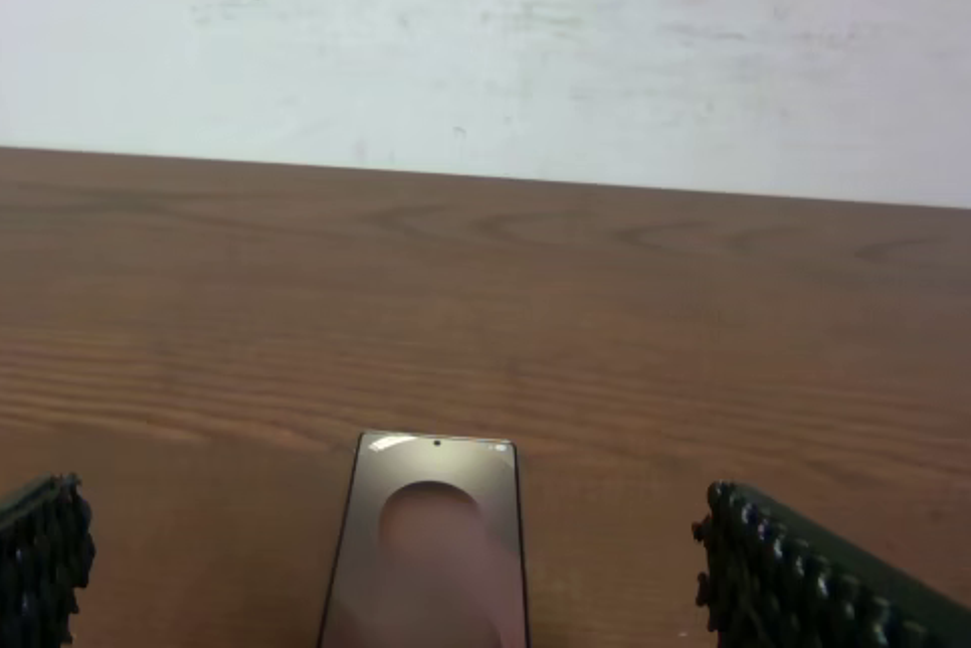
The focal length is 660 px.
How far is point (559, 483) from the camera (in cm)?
30.8
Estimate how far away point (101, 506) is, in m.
0.282
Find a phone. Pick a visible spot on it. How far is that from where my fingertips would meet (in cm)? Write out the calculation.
Where the fingertips would meet: at (402, 518), depth ≈ 9.5 cm
Phone: at (429, 566), depth ≈ 26.8 cm
Ahead = object depth - fingertip depth = 26.8 - 9.5 = 17.3 cm
Right of the fingertips ≈ 0.9 cm
Down from the fingertips ≈ 8.1 cm
Straight-line distance = √(ahead² + right² + down²) = √(17.3² + 0.9² + 8.1²) = 19.1 cm
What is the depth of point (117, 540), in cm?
26.9
